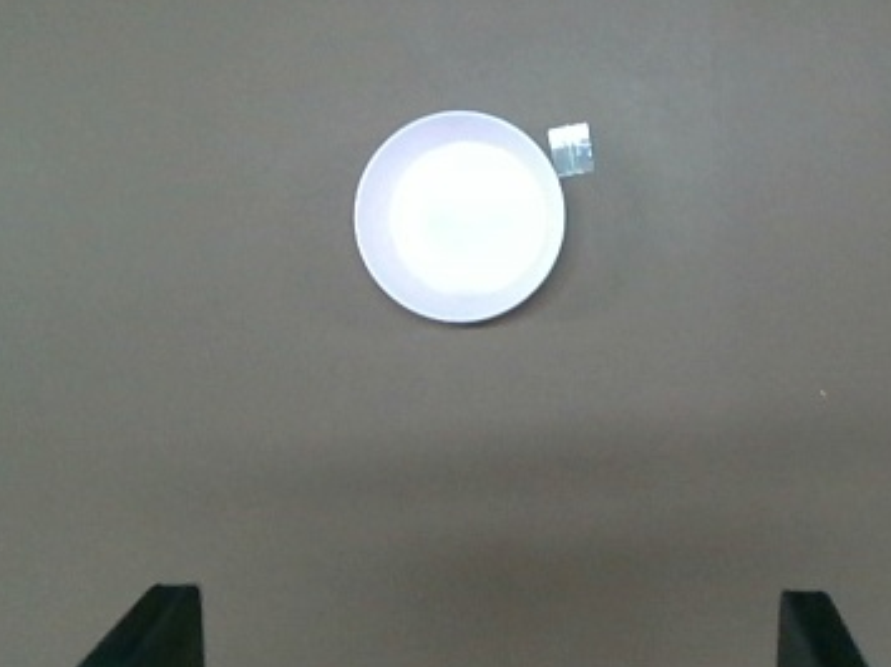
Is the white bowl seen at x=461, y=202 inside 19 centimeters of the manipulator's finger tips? Nope.
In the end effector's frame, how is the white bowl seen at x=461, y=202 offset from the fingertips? Left by 4.8 centimeters, up by 4.7 centimeters, forward by 43.4 centimeters.
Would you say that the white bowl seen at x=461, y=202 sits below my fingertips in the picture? Nope.
